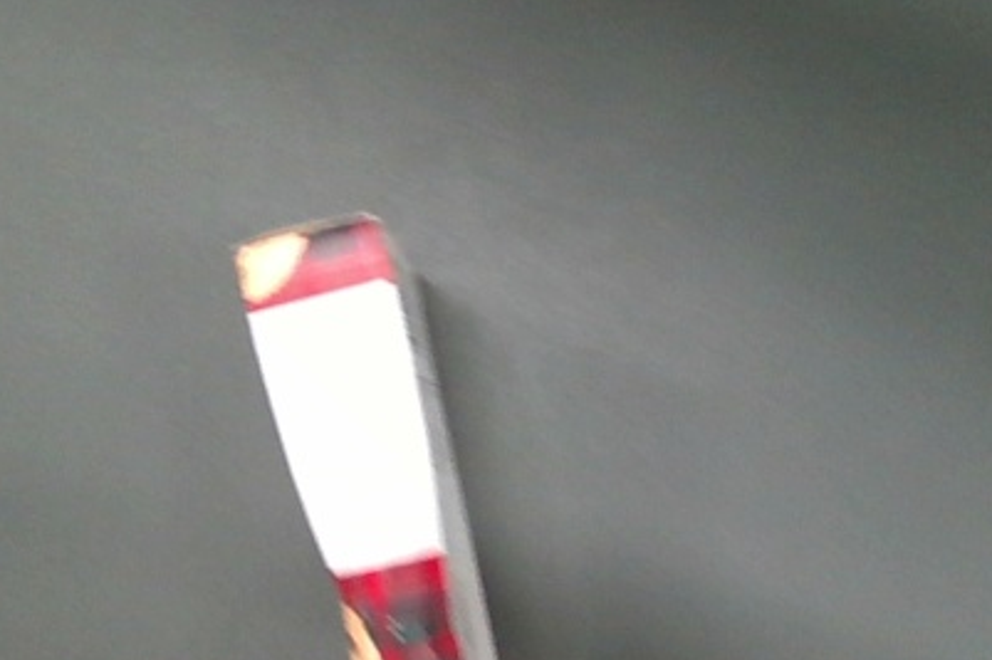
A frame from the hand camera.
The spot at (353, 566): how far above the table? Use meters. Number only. 0.085
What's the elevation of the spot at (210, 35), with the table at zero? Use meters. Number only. 0.000
